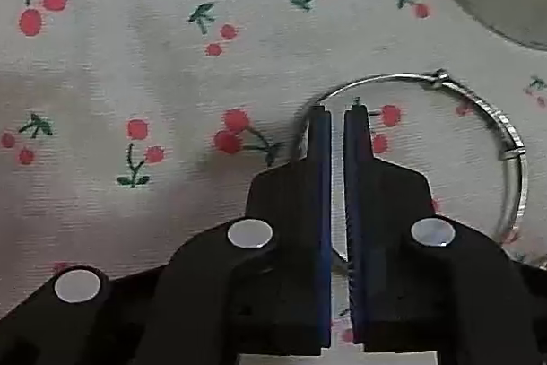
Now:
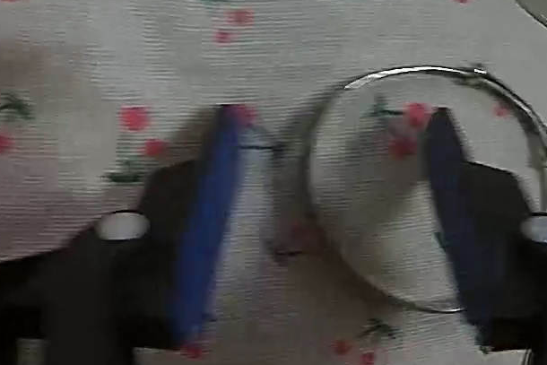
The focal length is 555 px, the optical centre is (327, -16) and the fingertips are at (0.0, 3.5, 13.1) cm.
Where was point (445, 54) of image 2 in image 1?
[409, 63]
